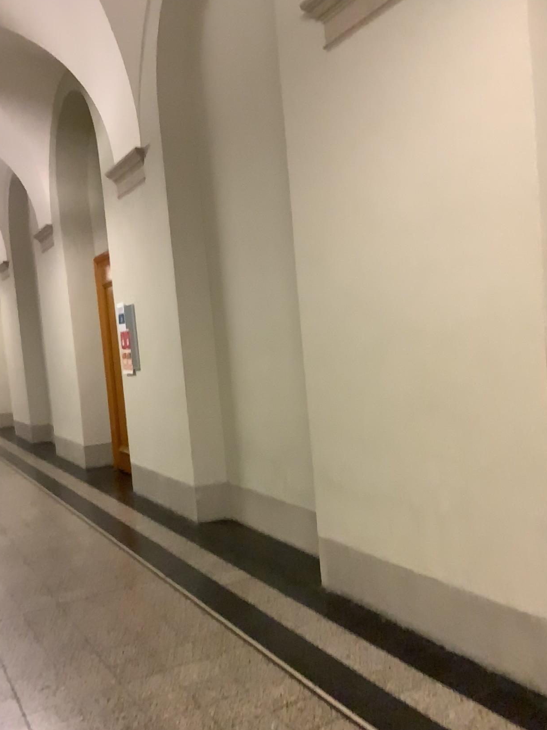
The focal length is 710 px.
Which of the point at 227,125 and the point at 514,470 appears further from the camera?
the point at 227,125

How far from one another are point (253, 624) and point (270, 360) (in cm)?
181

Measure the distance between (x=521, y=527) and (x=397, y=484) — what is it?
74cm

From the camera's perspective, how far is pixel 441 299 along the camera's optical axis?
9.70 feet

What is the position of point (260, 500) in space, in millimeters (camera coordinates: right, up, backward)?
(-89, -943, -4952)

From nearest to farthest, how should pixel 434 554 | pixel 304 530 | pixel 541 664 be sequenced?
pixel 541 664 → pixel 434 554 → pixel 304 530

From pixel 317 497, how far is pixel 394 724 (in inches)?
62.3

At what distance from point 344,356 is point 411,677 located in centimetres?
152

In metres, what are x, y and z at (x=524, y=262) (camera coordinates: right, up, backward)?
(0.91, 0.37, -2.57)

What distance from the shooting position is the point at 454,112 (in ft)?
9.17

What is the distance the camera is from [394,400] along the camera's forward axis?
330 centimetres

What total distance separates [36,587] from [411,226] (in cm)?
311

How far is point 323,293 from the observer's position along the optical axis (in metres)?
3.73

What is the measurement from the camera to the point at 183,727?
104 inches

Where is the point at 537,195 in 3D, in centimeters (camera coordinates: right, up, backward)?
(94, 60, -252)

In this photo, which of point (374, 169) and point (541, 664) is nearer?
point (541, 664)

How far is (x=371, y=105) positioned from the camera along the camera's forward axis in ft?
10.6

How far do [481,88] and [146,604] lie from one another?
305cm

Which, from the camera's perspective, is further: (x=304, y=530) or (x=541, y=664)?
(x=304, y=530)

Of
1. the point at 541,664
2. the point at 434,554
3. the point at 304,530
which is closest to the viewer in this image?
the point at 541,664

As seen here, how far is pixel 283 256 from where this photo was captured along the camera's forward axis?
4630 mm

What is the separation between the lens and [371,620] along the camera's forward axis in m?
3.46

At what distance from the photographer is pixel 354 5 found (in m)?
3.26
